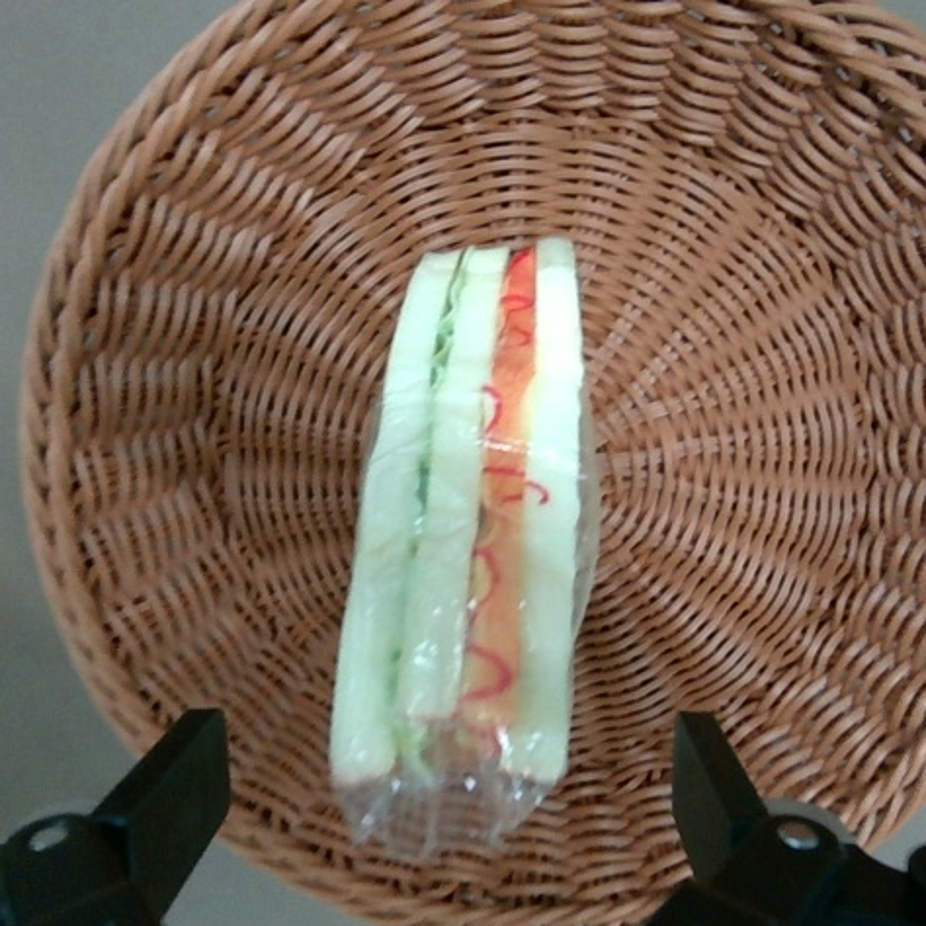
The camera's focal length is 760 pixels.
**Question:** Tell me whether the sandwich has to head closer to the camera or farther from the camera to reach the basket at (x=821, y=391).
**Answer:** farther

**Question:** If a person nudged the basket at (x=821, y=391) into line with the gripper, toward which side of the image would they nudge it?
**Answer:** left

**Question:** Vertically in the frame, which direction is the sandwich from the basket at (x=821, y=391): down or up?
**Answer:** down

**Question:** Horizontal position check: is the basket at (x=821, y=391) right or left of the sandwich in the image?
**Answer:** right

